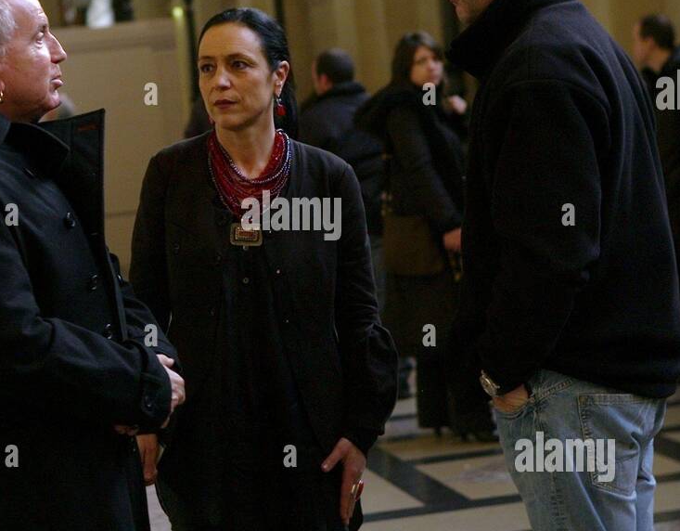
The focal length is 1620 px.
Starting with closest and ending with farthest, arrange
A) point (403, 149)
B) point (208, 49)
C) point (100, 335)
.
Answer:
point (100, 335) → point (208, 49) → point (403, 149)

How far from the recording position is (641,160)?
3454 millimetres

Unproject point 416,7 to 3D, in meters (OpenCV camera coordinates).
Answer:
(0.89, -3.02, 19.04)

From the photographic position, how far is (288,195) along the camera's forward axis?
383 cm

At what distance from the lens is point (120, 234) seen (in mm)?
4705

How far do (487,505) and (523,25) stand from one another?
3827mm

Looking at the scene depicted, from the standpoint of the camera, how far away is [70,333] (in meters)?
3.05

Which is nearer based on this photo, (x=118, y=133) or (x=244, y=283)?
(x=244, y=283)

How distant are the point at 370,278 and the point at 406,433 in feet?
16.1

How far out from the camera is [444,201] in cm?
777

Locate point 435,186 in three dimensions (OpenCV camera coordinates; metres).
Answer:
(0.46, -0.38, 7.75)

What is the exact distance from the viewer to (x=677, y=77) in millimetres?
9277

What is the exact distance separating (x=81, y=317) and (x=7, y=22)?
0.59m

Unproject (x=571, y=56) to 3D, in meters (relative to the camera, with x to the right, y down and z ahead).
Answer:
(0.47, -0.42, 3.27)

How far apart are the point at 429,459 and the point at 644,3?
7.11 m

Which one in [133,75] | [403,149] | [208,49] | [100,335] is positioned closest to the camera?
[100,335]

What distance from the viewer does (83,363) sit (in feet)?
9.93

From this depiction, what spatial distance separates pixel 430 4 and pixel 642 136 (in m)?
15.1

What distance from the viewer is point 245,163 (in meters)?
3.86

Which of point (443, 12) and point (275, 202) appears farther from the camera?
point (443, 12)

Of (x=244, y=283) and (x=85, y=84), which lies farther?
(x=85, y=84)

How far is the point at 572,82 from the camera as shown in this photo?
10.6 ft

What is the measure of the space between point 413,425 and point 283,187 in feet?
17.3
